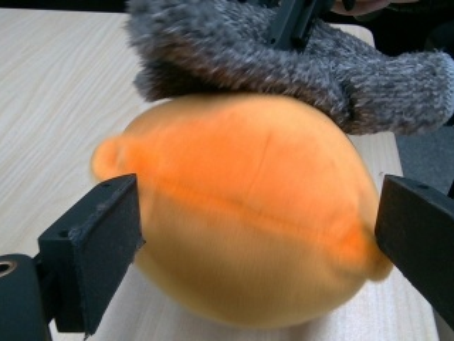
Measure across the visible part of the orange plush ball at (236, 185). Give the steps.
Real size: about 9.6 cm
Opposite edges: (196, 95), (298, 323)
Size in the image = sqrt((298 - 196)^2 + (323 - 95)^2) = 250 px
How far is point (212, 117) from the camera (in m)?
0.112
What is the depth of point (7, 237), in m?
0.208
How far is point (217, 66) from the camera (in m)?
0.110
